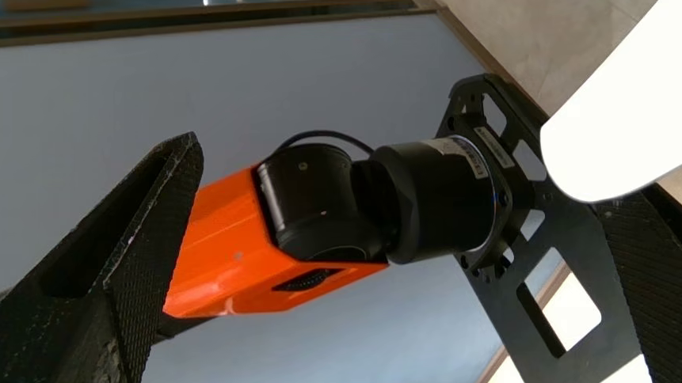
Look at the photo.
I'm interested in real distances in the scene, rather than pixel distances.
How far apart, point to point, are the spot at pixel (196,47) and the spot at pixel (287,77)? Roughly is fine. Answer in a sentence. I get 22 centimetres.
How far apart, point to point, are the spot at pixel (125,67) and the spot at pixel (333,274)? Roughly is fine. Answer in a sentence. I get 93 centimetres.
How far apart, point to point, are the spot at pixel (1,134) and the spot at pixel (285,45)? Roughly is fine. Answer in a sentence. I get 61 centimetres.
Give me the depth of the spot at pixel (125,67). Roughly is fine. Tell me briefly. Depth: 107 centimetres.
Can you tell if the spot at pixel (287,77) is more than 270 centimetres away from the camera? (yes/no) No.
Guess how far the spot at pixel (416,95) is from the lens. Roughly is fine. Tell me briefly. 117 centimetres from the camera.
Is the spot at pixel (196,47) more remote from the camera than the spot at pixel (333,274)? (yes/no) Yes.
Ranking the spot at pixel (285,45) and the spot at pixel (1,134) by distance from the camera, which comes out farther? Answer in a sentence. The spot at pixel (285,45) sits farther back.
